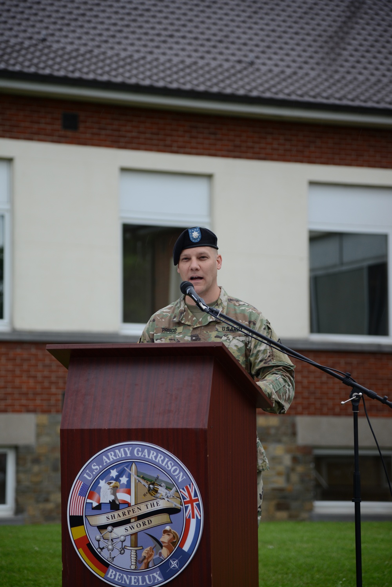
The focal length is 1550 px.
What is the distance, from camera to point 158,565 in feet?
18.6

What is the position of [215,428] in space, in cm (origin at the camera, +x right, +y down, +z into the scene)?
(7, 52, 594)

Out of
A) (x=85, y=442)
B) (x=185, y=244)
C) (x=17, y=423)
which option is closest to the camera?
(x=85, y=442)

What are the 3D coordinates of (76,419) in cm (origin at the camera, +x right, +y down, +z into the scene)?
(-47, 49, 606)

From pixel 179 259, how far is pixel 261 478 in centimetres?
122

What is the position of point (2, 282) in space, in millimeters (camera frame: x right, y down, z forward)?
(-2417, -134, 19327)

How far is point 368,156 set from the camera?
21883 millimetres

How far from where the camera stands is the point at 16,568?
39.7 feet

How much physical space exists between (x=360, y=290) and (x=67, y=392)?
1618 centimetres

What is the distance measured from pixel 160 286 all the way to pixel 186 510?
1483cm

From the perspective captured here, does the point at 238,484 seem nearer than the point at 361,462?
Yes

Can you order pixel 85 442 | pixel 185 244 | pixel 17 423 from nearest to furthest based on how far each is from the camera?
pixel 85 442 < pixel 185 244 < pixel 17 423

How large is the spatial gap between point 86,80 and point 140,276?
273cm

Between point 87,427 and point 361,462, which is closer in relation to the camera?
point 87,427

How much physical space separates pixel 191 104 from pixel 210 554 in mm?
15112

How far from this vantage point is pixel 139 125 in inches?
804

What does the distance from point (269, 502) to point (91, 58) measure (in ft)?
20.6

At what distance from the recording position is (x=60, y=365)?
62.5 ft

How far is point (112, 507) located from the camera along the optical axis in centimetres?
576

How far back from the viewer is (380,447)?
2112 centimetres

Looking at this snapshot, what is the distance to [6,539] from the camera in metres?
14.8

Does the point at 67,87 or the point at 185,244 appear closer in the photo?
the point at 185,244

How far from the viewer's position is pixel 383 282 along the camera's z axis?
2228 cm
